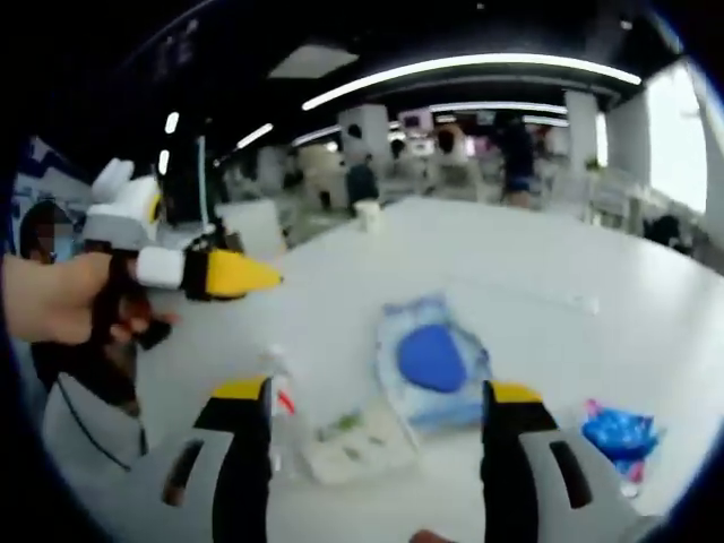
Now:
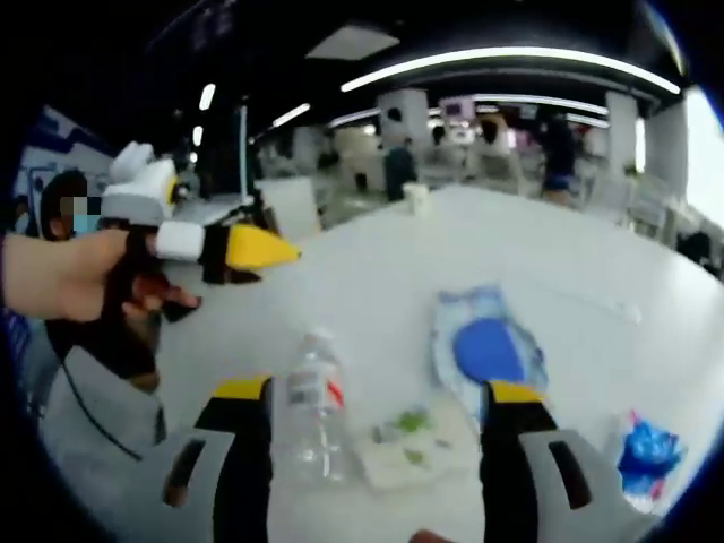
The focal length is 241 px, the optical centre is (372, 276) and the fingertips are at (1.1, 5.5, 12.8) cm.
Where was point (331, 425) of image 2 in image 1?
[282, 428]
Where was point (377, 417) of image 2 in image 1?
[322, 421]
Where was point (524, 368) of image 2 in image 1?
[467, 368]
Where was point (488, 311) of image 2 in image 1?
[431, 318]
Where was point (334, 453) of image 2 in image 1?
[283, 453]
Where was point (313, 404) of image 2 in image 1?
[271, 411]
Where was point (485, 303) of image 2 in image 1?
[429, 311]
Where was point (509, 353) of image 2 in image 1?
[452, 356]
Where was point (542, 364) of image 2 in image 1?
[487, 363]
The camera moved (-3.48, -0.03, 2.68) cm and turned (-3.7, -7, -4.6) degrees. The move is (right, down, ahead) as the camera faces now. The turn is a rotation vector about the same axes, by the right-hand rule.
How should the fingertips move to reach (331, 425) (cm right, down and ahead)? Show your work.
Same point in image 1: (282, 428)
Lens distortion: too large to triangulate
Depth ~ 16.2 cm
Right of the camera ~ -3.3 cm
Down from the camera ~ 11.7 cm
From the fingertips = (right, down, depth) - fingertips = (-3.3, 11.7, 16.2) - (1.1, 5.5, 12.8) = (-4.4, 6.2, 3.4) cm
Would closing now pinch that exact spot? no
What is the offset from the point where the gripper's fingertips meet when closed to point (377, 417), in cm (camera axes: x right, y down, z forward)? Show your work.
Same point in image 1: (322, 421)
Lens distortion: too large to triangulate
Depth ~ 20.3 cm
Right of the camera ~ 0.4 cm
Down from the camera ~ 13.6 cm
From the fingertips = (right, down, depth) - fingertips = (0.4, 13.6, 20.3) - (1.1, 5.5, 12.8) = (-0.7, 8.1, 7.5) cm
Would closing now pinch that exact spot? no
